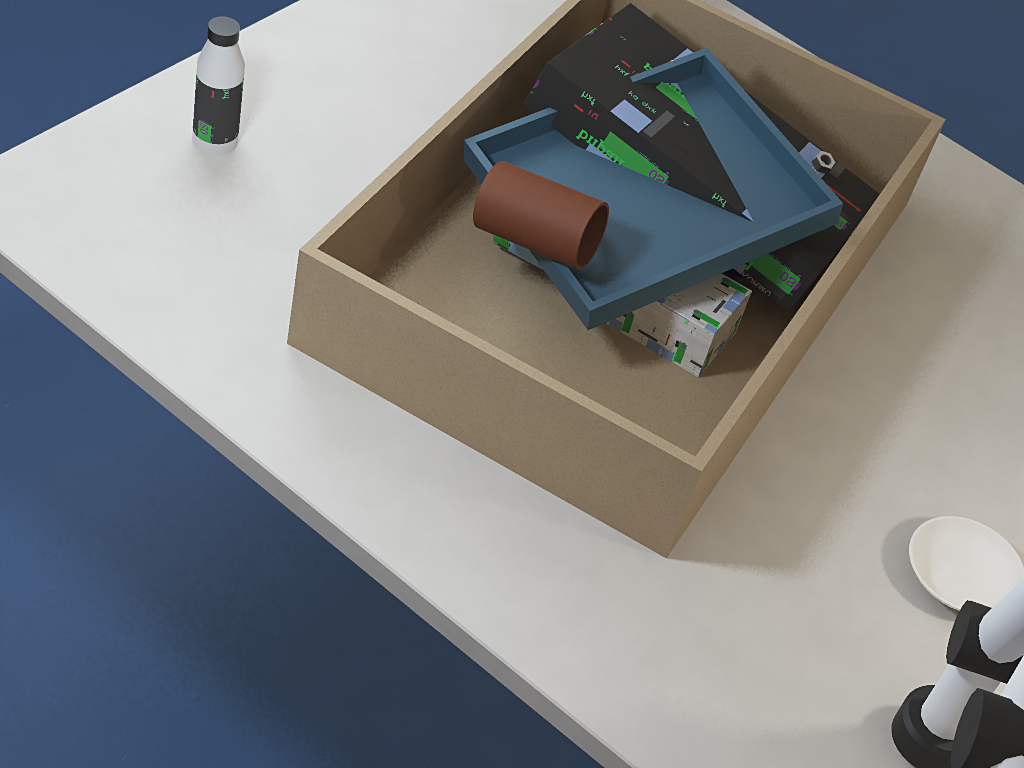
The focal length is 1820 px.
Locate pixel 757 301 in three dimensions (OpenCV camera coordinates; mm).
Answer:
(246, -83, 1820)

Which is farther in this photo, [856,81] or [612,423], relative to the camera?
[856,81]

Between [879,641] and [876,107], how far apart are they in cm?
62.0

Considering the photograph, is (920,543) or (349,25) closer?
(920,543)

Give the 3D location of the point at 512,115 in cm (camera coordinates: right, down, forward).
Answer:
(0.1, -28.0, 189.8)

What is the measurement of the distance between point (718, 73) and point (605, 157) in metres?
0.15

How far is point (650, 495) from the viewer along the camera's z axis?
1.54 metres

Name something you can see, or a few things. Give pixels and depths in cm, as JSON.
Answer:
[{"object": "mug", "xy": [540, 215], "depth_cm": 163.4}, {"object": "bottle", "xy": [219, 89], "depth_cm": 176.3}]

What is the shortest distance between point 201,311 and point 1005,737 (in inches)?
35.04

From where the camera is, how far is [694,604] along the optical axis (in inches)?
61.14

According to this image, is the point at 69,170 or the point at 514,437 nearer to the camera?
the point at 514,437

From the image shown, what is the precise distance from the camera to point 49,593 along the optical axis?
2207 millimetres

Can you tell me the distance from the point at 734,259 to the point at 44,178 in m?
0.67

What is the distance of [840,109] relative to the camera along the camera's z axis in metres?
1.93

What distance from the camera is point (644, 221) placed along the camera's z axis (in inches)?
68.24

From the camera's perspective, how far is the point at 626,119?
175.6cm

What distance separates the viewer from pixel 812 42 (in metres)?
3.28

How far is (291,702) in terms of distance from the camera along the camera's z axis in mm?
2166
